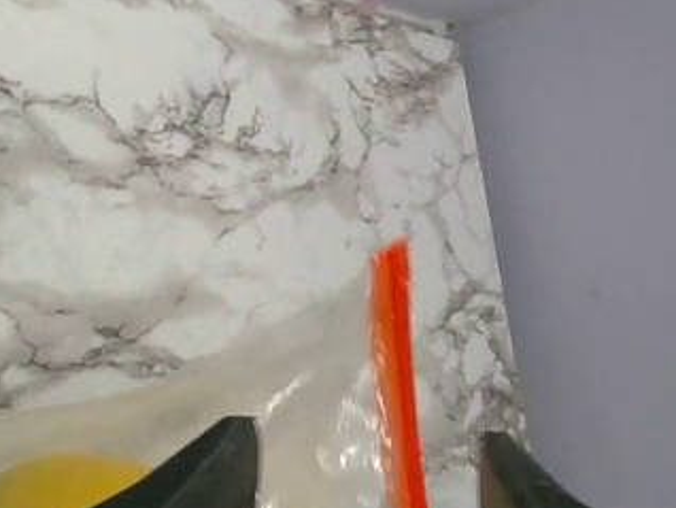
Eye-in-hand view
Tell me the distance from the viewpoint to the surface at (130, 305). I need it in mm. -> ~409mm
Using depth, how far is the surface at (264, 462) from the surface at (115, 185)? I need it in mm. -> ~168mm
Of the two, the surface at (32, 43) and the surface at (264, 462), which is closest to the camera? -> The surface at (32, 43)
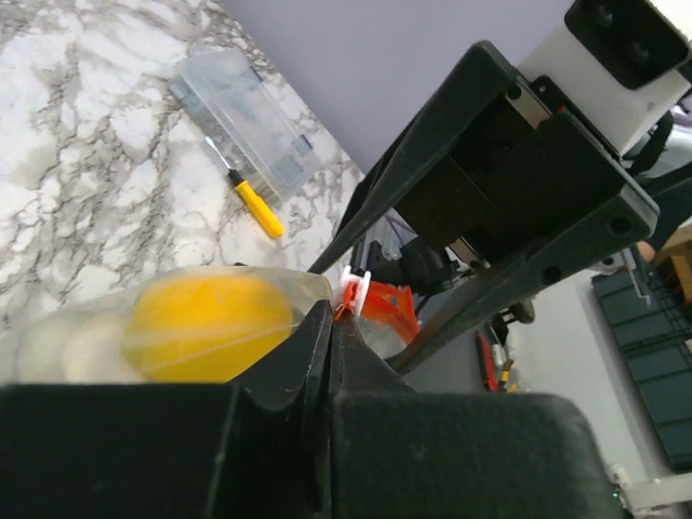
Tell me the distance from the viewpoint to the surface at (319, 66). I need it in mm. -> ~779mm
Using depth, how far is the surface at (223, 44) from the surface at (408, 351)? I need it in mm. -> ~639mm
Of the two, the surface at (449, 209) and the surface at (201, 81), which is closest to the camera? -> The surface at (449, 209)
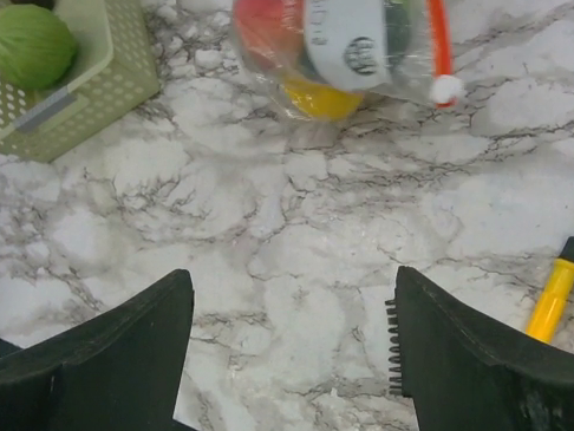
Tell me the distance from the viewpoint to the surface at (132, 406). I need it in mm. -> ~99mm
Using depth, how far is the surface at (304, 169) from the surface at (341, 312)? I need it in mm. -> ~136mm
Of the two, the surface at (294, 311) and the surface at (67, 172), which is closest to the camera? -> The surface at (294, 311)
